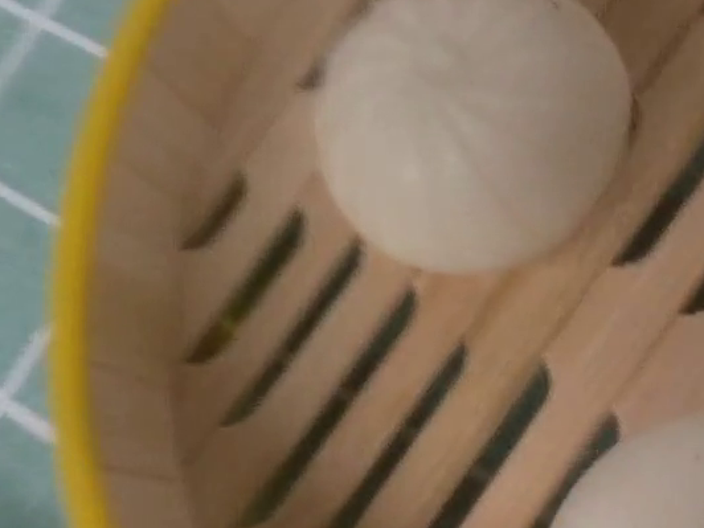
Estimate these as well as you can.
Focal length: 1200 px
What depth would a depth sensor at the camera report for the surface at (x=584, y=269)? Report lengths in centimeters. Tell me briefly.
23.1 cm.
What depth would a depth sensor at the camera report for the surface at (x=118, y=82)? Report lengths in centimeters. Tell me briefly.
23.4 cm.
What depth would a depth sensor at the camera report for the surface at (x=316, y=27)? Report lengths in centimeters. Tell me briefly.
25.4 cm.
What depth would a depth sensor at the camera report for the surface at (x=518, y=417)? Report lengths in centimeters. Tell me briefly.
23.3 cm.
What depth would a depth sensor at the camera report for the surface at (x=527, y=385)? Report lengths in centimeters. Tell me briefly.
23.1 cm.
